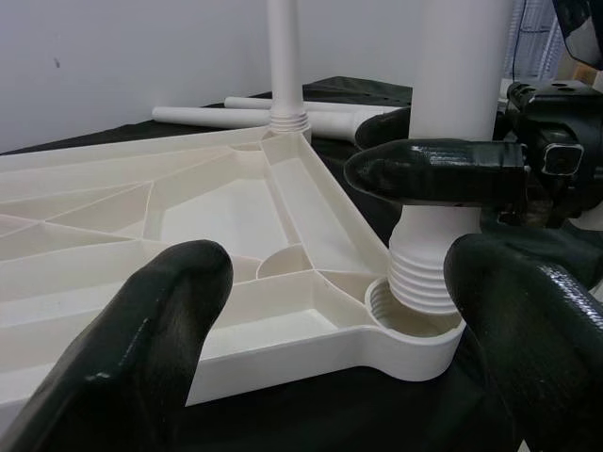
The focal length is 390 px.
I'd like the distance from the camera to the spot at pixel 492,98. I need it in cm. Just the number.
13.8
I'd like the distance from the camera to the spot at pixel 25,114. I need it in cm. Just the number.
44.2
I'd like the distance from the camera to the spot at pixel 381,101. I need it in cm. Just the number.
64.1
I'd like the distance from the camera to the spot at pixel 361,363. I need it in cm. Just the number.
20.5
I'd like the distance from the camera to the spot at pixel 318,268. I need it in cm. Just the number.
25.0
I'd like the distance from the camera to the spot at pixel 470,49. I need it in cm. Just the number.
13.1
